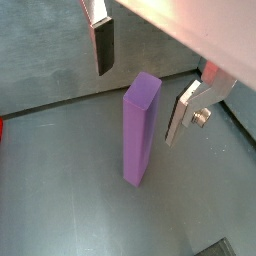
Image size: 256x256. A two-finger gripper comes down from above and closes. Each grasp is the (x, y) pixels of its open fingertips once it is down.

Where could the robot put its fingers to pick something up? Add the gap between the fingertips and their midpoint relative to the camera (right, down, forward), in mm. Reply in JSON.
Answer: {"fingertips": [[120, 111], [162, 135]], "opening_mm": 44, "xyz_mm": [15, -5, 148]}

